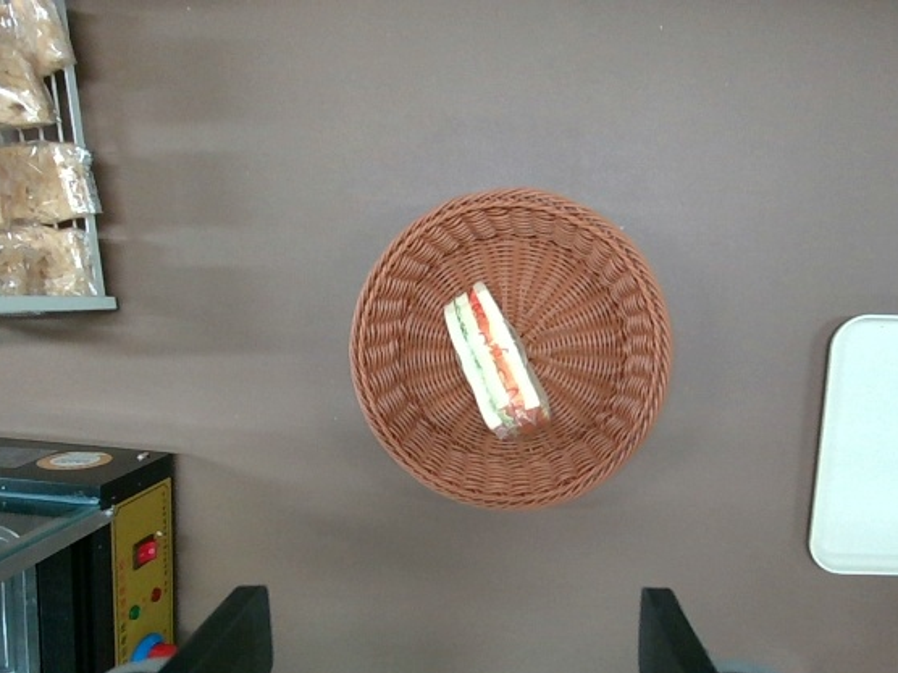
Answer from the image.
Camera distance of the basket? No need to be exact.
596mm

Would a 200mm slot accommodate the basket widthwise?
Nope

